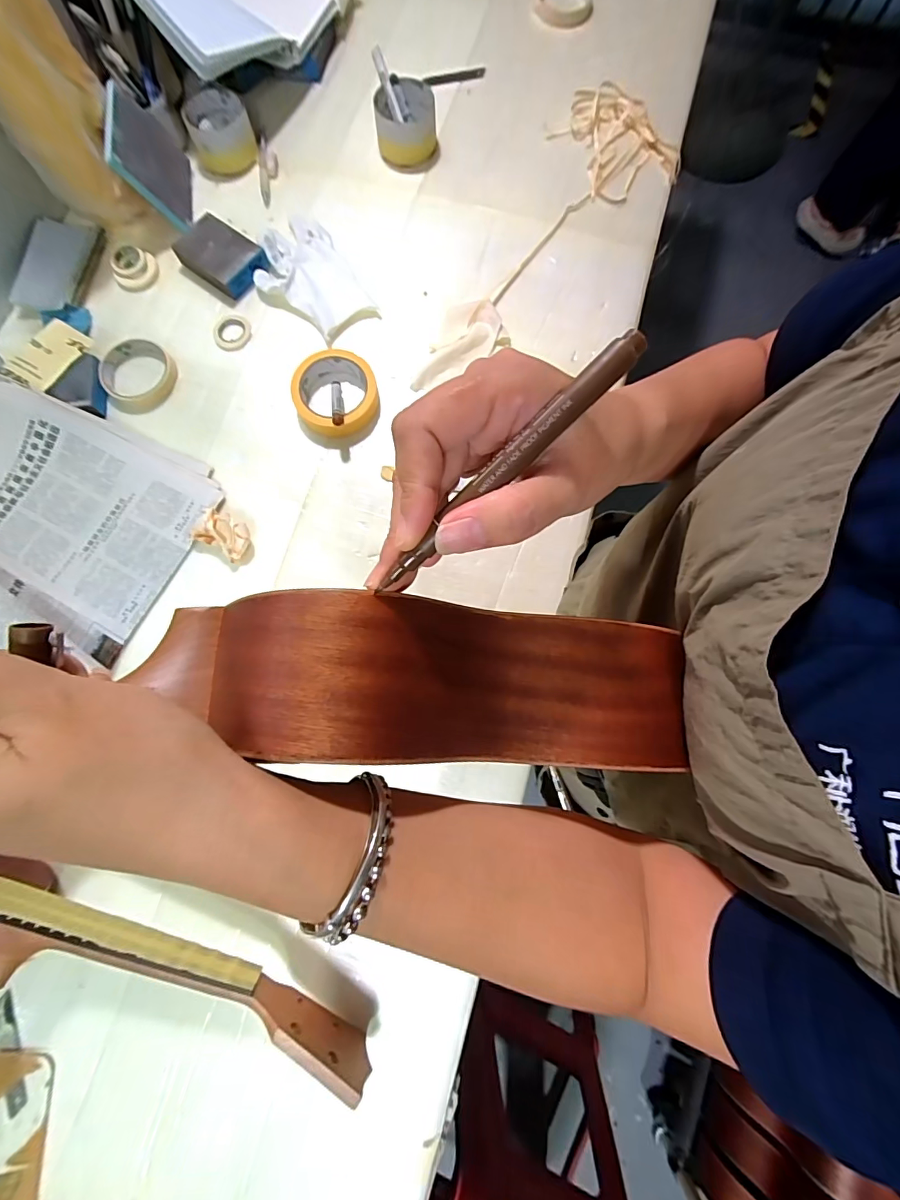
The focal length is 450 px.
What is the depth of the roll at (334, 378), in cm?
54.2
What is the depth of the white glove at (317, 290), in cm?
58.1
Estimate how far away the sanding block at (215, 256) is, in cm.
58.5
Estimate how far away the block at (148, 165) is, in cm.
57.8
